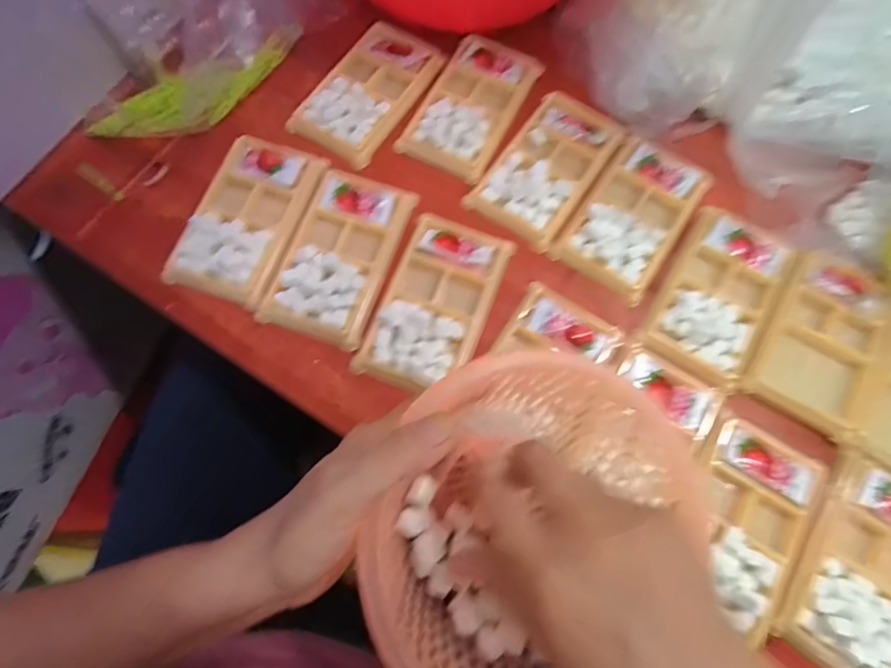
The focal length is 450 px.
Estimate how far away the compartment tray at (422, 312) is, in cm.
34.1
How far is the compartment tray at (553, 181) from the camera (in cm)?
37.7
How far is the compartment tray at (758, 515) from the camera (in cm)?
29.5
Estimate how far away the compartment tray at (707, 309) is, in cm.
35.0
